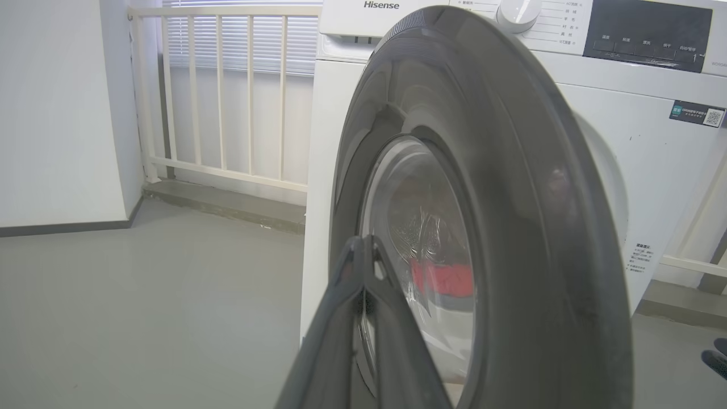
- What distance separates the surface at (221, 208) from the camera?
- About 154.0 cm.
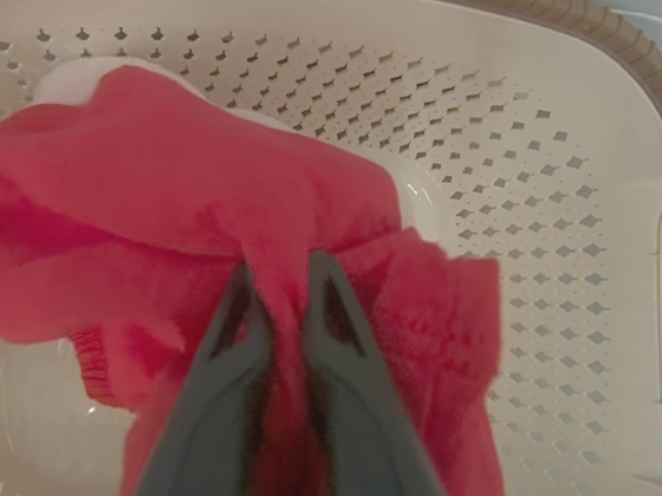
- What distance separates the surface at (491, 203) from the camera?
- About 24.5 cm.
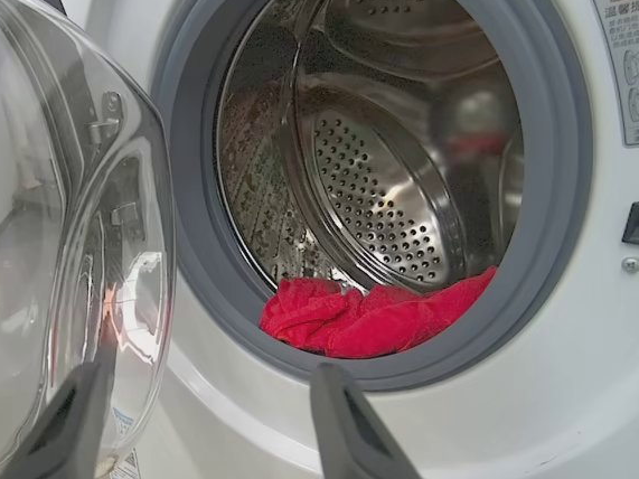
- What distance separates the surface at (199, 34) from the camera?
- About 44.0 cm.
